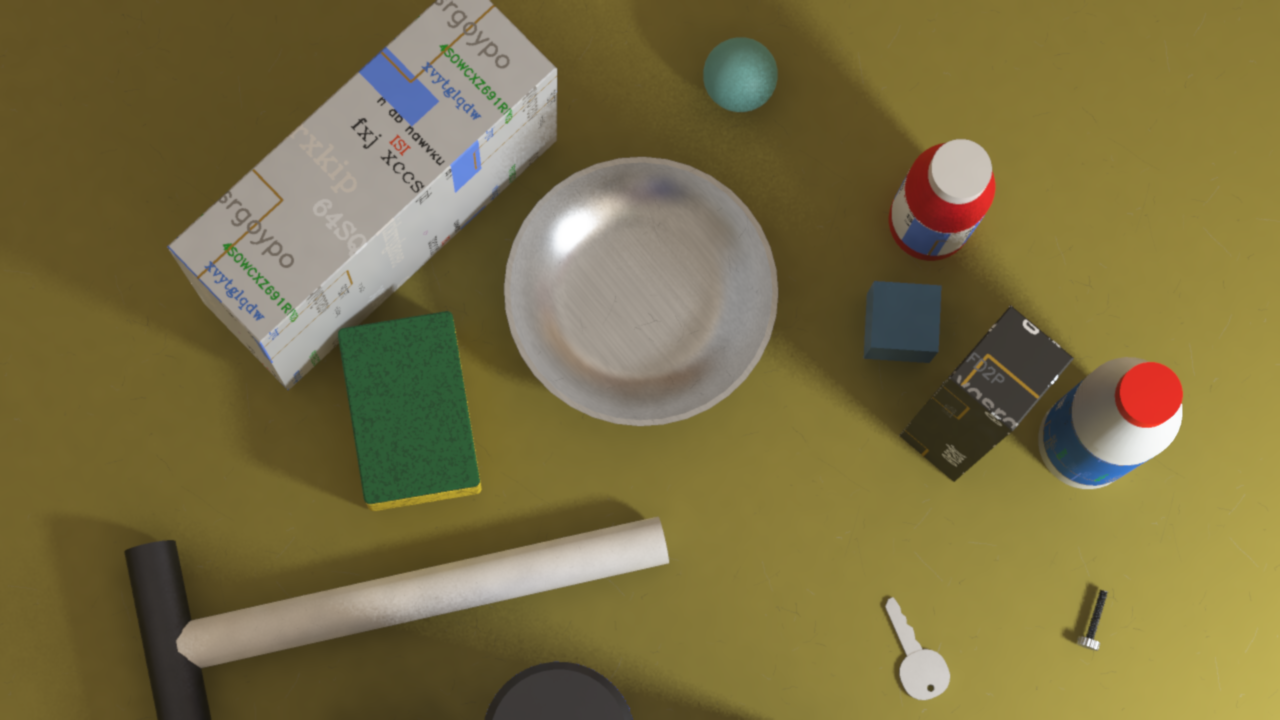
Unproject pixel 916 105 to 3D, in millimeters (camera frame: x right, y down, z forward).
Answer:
(150, -138, 1523)

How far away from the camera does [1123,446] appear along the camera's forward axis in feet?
4.487

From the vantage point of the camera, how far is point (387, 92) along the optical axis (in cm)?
136.6

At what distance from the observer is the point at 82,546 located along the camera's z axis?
57.87 inches

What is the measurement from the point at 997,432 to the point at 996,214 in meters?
0.223

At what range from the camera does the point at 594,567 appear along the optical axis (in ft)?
4.767

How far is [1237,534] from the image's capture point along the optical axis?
4.888ft

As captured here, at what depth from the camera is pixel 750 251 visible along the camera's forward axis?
148.5 centimetres

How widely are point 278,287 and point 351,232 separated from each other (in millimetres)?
44

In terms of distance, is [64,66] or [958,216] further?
[64,66]

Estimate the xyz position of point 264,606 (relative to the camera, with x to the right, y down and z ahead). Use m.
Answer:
(-0.193, 0.127, 1.449)

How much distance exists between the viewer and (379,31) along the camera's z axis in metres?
1.521

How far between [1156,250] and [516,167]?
1.139ft

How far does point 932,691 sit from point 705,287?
0.801 ft

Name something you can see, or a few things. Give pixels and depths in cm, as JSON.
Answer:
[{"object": "bottle", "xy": [1111, 422], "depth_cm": 135.9}, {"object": "box", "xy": [372, 184], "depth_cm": 135.8}]

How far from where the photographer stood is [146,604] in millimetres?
1441
